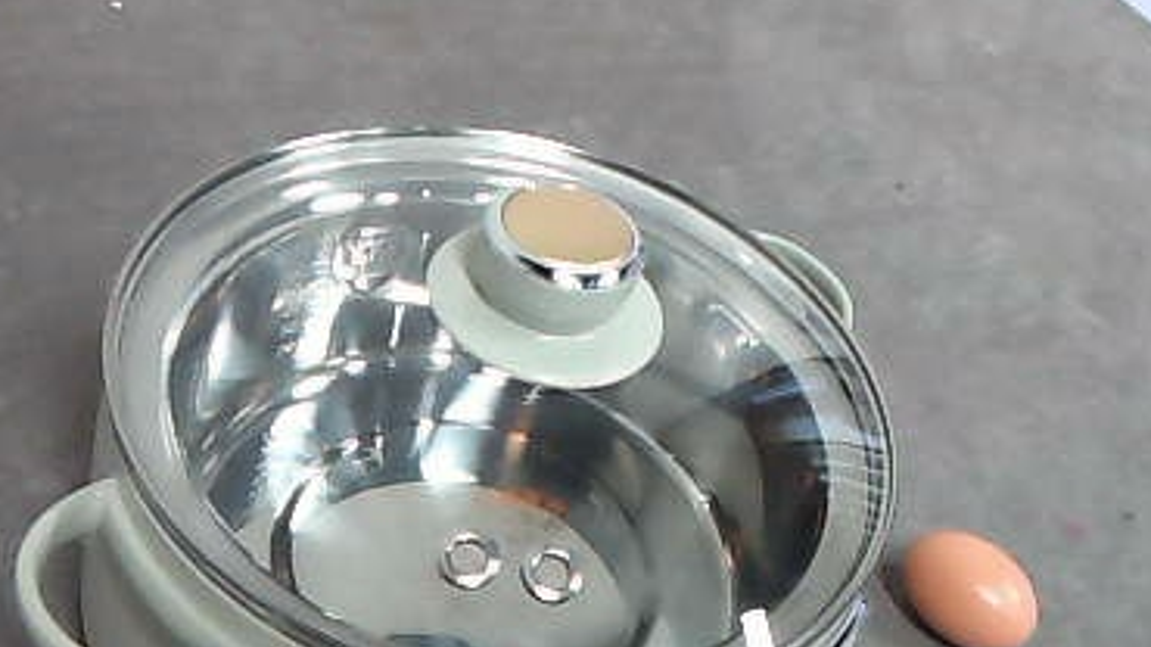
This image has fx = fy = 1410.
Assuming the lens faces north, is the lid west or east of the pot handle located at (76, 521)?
East.

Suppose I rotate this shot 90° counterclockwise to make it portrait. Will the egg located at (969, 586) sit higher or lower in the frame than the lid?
Higher.

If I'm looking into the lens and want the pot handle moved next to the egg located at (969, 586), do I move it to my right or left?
Left.

